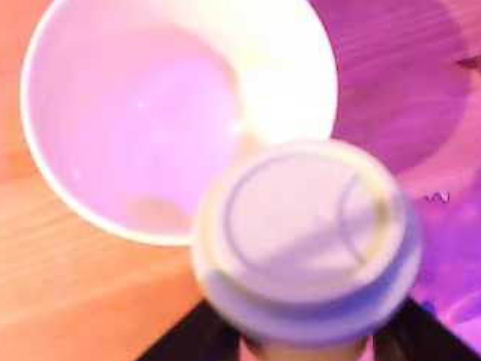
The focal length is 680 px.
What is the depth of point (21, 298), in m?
0.24
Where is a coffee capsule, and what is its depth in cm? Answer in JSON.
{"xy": [304, 239], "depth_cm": 9.3}
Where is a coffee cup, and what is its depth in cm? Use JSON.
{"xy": [151, 107], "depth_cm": 24.4}
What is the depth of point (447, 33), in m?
0.26
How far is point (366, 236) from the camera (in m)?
0.09
